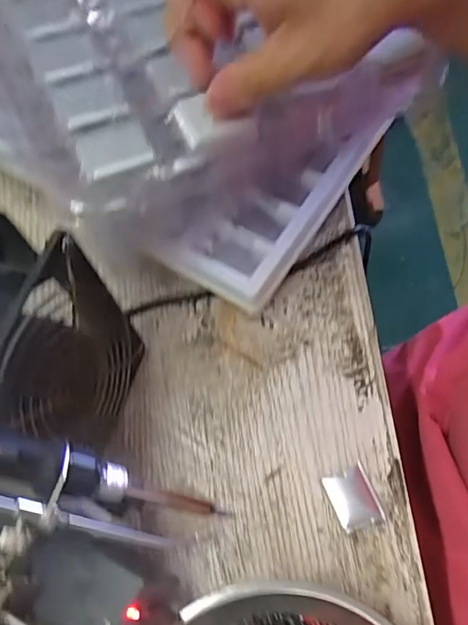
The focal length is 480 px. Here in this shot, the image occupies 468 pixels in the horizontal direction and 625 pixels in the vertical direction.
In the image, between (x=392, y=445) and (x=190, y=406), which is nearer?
(x=392, y=445)

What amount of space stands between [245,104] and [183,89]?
0.04m

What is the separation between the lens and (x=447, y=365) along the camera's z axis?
0.40m

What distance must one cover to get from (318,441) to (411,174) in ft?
2.98

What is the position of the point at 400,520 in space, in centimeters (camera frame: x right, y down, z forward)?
(10.9, 13.4, 27.4)

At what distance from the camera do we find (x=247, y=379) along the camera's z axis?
1.112ft

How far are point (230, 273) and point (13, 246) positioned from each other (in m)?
0.14

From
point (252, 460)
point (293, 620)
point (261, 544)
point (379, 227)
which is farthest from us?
point (379, 227)

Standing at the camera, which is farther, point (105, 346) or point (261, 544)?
point (105, 346)

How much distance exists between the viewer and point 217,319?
37.0 cm

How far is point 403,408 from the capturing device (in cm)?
43.6

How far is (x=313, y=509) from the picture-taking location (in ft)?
0.94

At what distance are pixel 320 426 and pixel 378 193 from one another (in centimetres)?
88.0

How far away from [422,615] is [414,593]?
0.01m

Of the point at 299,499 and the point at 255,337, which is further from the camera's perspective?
the point at 255,337

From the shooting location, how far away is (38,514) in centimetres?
16.9

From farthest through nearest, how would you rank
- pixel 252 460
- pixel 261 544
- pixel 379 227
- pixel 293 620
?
pixel 379 227 → pixel 252 460 → pixel 261 544 → pixel 293 620

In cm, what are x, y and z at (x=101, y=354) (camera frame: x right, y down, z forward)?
(-7.7, 3.3, 31.1)

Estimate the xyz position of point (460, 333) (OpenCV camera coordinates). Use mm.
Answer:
(224, 25, 460)

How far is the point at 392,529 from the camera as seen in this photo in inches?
10.72

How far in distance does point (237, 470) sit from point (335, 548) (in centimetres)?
8.4

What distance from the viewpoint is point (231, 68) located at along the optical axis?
30.6 cm

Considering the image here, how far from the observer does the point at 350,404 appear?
1.055ft
